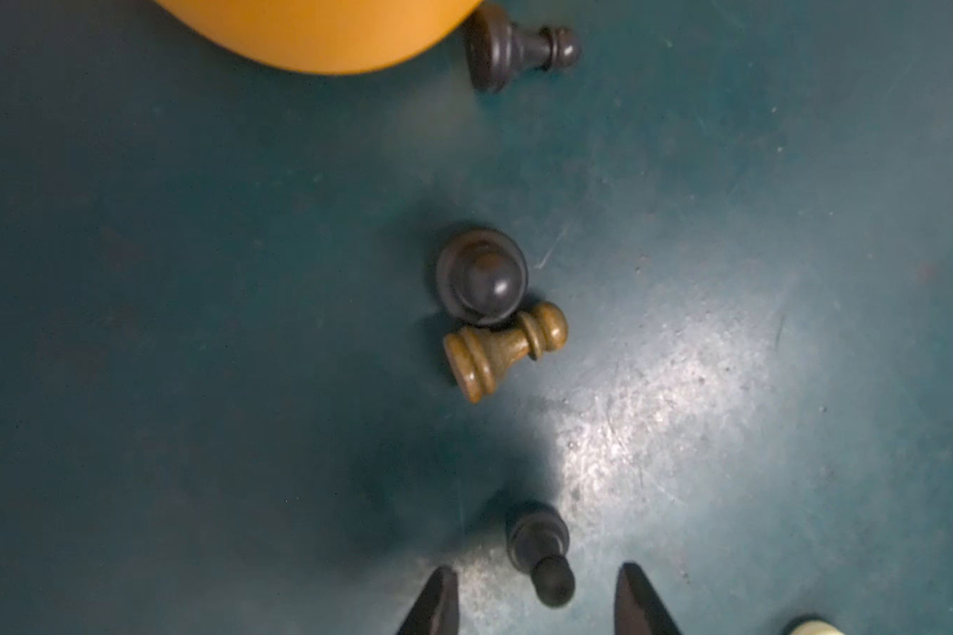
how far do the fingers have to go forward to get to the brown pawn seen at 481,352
2.5 centimeters.
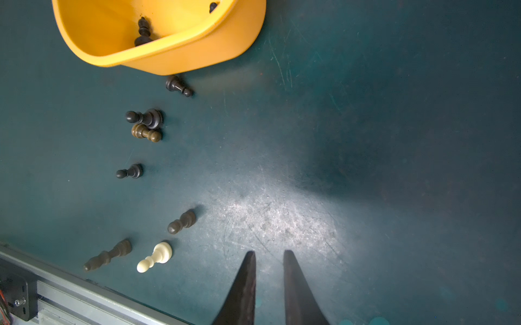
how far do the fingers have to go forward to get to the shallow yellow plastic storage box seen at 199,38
7.7 centimeters.
